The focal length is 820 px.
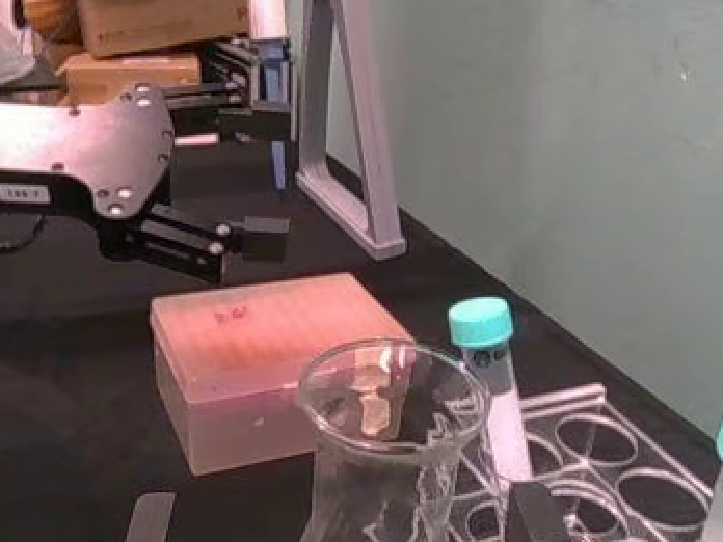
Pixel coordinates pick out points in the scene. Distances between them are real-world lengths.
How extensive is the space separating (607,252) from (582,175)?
101 mm

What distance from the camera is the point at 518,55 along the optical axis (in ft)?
3.65

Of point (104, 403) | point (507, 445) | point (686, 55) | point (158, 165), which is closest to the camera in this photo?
point (507, 445)

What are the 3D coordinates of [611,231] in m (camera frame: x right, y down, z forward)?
(0.302, -0.049, 1.009)

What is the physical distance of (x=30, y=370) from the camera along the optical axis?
445mm

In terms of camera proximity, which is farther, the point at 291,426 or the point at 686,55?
the point at 686,55

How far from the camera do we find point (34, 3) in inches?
79.57

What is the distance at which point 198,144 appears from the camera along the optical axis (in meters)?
0.83

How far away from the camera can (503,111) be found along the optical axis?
3.814ft

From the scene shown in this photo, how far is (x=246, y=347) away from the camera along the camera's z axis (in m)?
0.39

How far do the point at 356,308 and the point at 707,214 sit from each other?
22.85 inches

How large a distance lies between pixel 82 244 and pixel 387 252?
0.23 m

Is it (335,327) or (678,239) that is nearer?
(335,327)

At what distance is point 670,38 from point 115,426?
730mm

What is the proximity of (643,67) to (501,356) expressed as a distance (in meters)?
0.72

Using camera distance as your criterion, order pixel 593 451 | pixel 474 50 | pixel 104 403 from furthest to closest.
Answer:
pixel 474 50, pixel 104 403, pixel 593 451

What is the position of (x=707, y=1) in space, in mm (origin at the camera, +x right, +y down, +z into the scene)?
(347, -272, 830)

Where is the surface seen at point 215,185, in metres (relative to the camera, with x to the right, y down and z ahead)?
(-0.132, -0.077, 0.727)

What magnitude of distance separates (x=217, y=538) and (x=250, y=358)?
82 millimetres

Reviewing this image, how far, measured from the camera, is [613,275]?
1019 millimetres

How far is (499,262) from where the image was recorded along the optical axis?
4.064ft

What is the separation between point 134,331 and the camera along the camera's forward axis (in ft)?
1.61

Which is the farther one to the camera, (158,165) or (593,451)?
(593,451)
